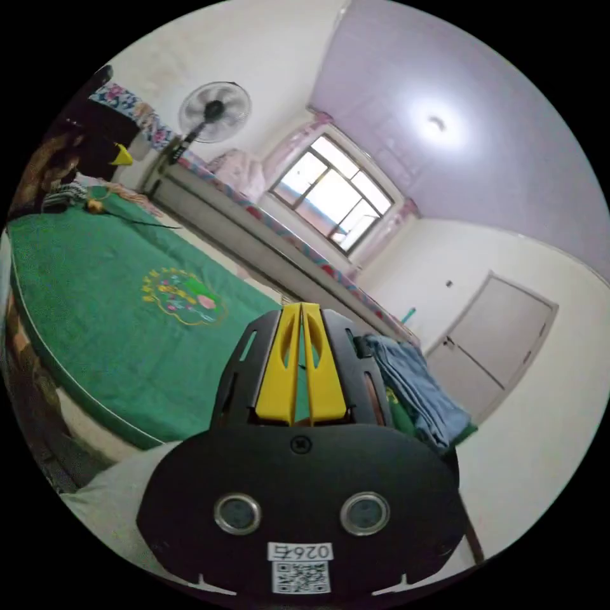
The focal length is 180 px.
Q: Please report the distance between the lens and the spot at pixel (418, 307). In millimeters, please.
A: Roughly 3003mm from the viewpoint.
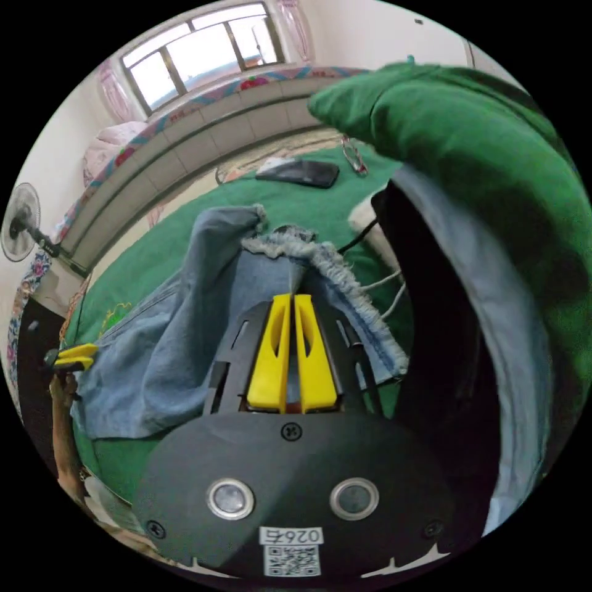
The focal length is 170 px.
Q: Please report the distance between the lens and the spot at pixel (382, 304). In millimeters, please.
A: Roughly 243mm from the viewpoint.
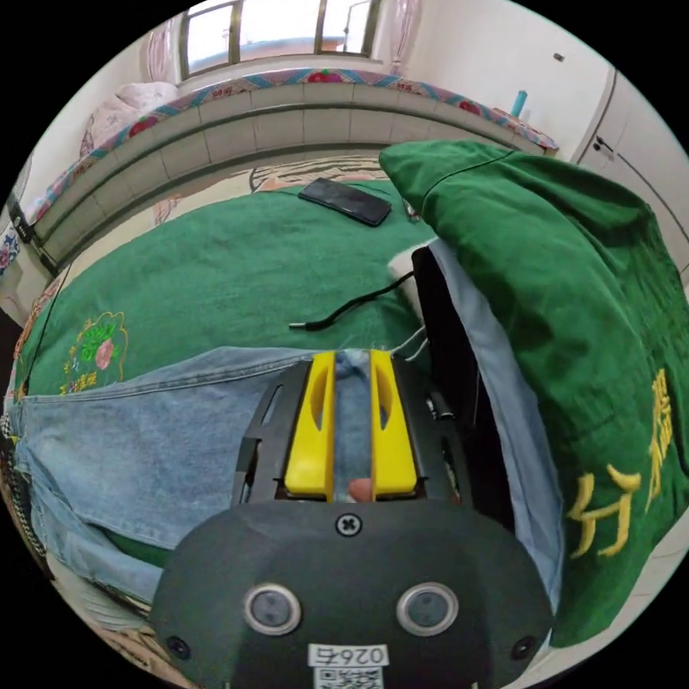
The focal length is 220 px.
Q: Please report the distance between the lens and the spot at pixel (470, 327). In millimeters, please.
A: Roughly 166mm from the viewpoint.
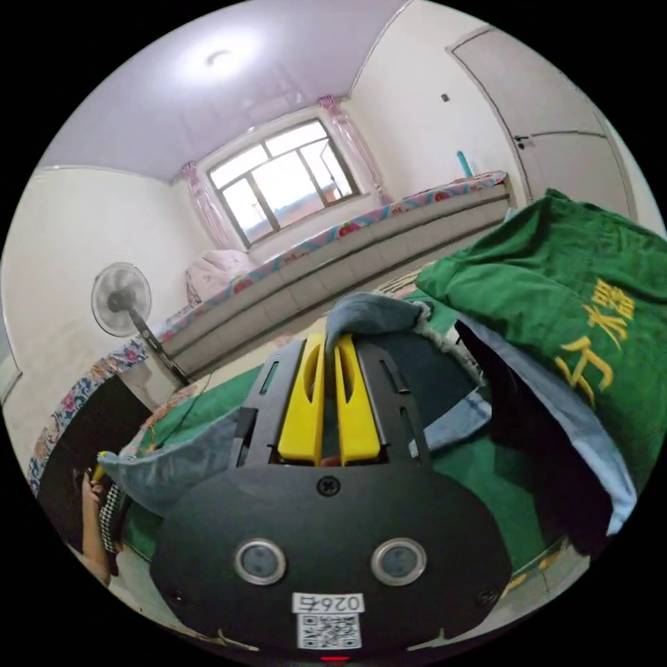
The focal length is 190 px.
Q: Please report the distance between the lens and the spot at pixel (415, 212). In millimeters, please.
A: Roughly 1430mm from the viewpoint.
